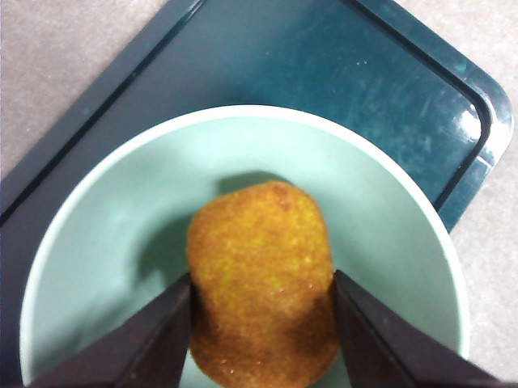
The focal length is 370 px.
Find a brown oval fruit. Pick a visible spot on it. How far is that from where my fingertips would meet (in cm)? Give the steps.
Where the fingertips would meet: at (267, 282), depth: about 12.3 cm
Brown oval fruit: at (260, 255), depth: about 10.7 cm
Forward = object depth - fingertip depth = 10.7 - 12.3 = -1.6 cm
Right of the fingertips: about -0.2 cm
Down from the fingertips: about -1.2 cm
Distance = sqrt(forward^2 + right^2 + down^2) = sqrt((-1.6)^2 + (-0.2)^2 + (-1.2)^2) = 2.0 cm
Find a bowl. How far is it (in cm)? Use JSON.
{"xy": [112, 248], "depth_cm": 12.5}
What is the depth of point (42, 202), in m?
0.155
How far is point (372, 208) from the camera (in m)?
0.125
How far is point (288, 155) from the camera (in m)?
0.127
